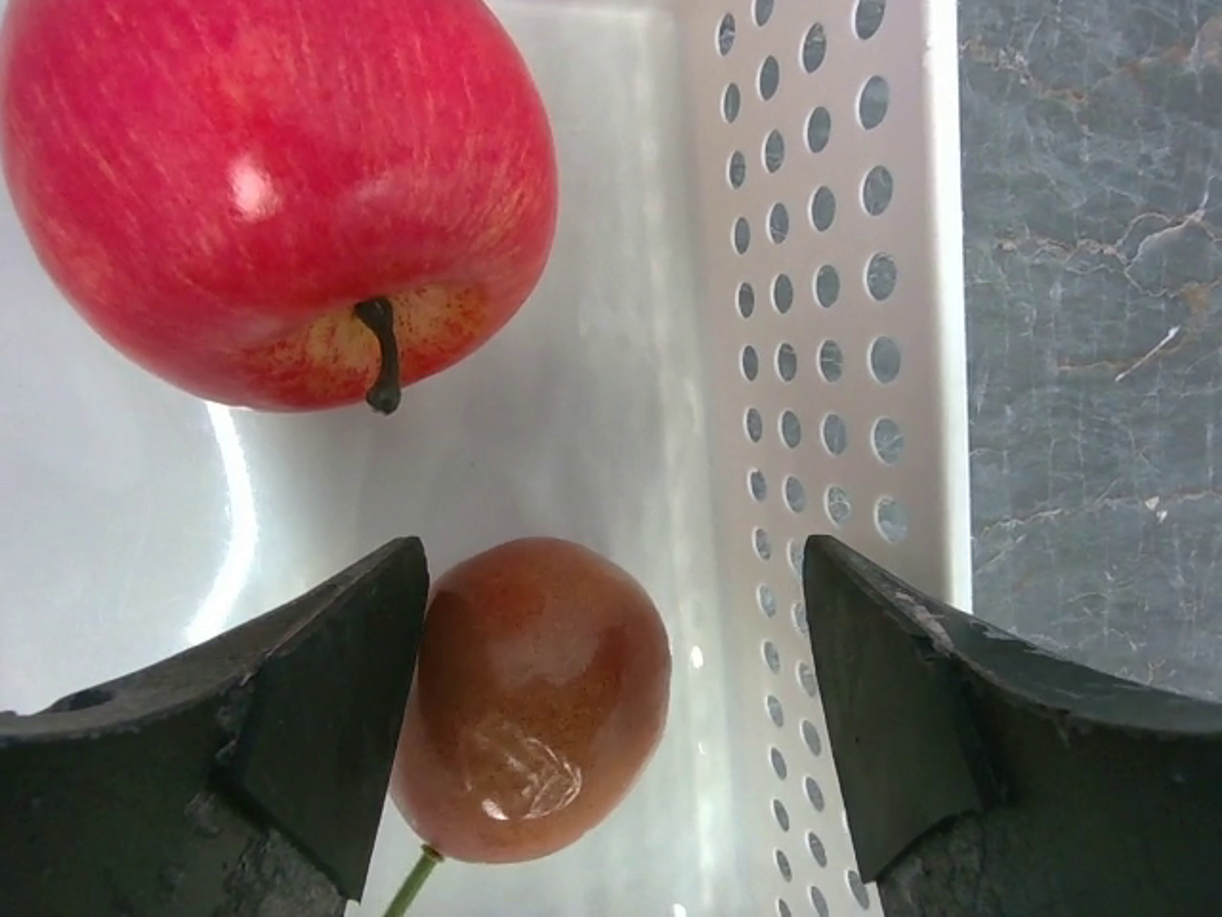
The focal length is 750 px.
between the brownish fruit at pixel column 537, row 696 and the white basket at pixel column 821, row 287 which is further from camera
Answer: the white basket
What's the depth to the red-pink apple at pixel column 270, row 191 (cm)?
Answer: 9.2 centimetres
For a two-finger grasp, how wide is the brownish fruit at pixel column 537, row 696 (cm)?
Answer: 4.8 centimetres
